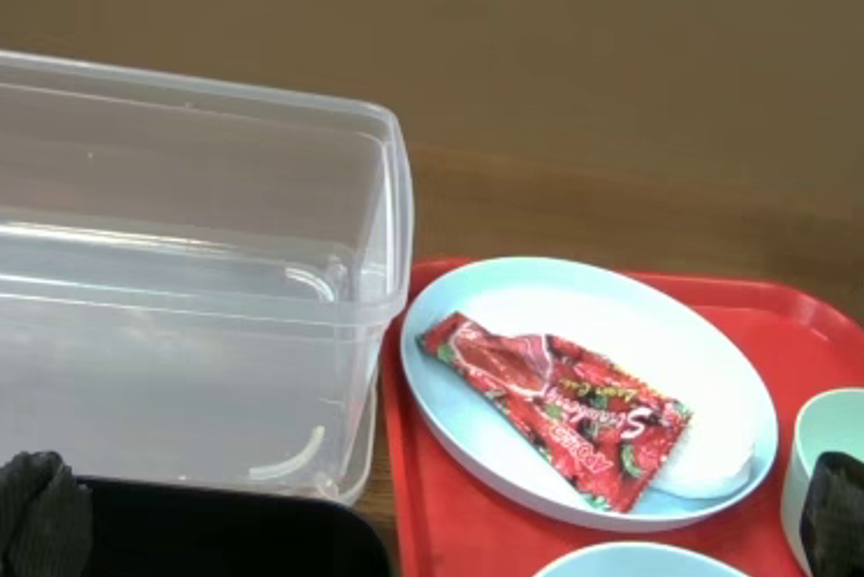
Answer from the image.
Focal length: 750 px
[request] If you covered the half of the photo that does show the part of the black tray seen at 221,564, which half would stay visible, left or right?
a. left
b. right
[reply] b
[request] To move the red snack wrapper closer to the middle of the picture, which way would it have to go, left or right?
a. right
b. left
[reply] b
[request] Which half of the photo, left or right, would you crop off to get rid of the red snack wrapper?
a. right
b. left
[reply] a
